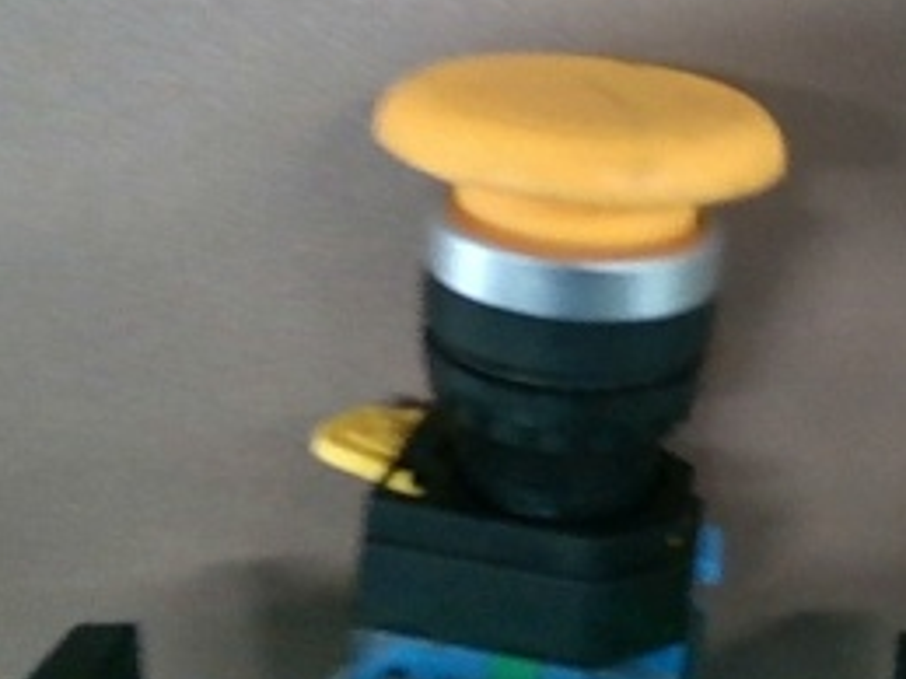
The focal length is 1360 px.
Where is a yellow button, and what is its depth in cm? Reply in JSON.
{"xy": [561, 152], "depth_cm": 12.3}
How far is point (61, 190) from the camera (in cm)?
15.9
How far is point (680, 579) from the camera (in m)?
0.135
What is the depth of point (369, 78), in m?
0.153
